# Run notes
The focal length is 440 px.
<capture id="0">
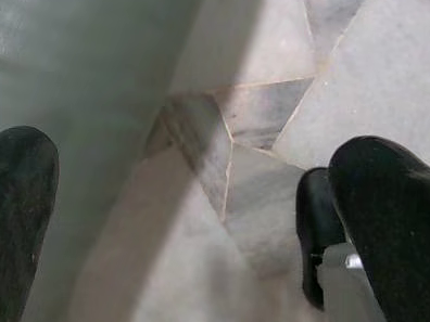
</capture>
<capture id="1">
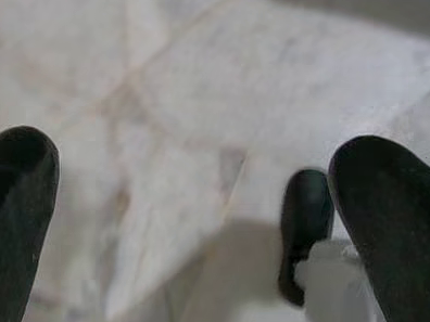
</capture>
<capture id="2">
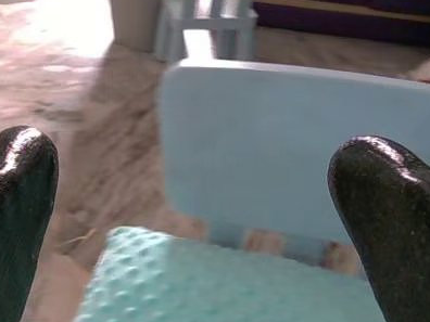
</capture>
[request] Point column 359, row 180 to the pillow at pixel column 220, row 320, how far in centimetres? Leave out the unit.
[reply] 36.7
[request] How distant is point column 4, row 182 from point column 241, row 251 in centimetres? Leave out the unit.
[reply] 46.2
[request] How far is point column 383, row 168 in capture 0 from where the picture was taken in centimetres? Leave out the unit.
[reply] 9.1
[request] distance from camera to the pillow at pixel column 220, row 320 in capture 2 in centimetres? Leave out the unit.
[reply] 43.3
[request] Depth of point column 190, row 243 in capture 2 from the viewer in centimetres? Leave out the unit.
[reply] 51.9
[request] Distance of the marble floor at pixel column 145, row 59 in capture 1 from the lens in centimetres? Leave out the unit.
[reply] 69.9
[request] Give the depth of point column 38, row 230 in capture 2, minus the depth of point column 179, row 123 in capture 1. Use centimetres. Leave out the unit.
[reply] -60.5
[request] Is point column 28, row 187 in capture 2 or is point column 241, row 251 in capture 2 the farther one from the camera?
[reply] point column 241, row 251 in capture 2
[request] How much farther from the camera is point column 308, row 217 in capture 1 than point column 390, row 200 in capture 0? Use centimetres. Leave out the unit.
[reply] 56.5
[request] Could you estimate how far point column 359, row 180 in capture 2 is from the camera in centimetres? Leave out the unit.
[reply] 9.7
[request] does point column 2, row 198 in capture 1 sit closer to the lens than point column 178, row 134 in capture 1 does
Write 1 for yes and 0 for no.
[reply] 1
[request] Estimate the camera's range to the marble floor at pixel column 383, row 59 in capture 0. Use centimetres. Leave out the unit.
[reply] 67.0
